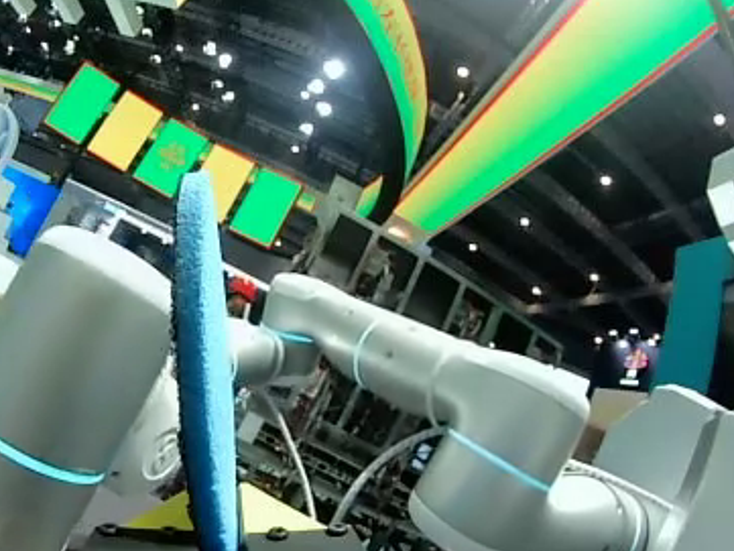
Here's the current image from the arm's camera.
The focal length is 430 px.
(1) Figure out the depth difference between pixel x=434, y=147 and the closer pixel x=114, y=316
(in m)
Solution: 6.03 meters.
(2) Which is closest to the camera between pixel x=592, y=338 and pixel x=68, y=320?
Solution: Pixel x=68, y=320.
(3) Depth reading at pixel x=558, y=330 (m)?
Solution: 7.96 meters.
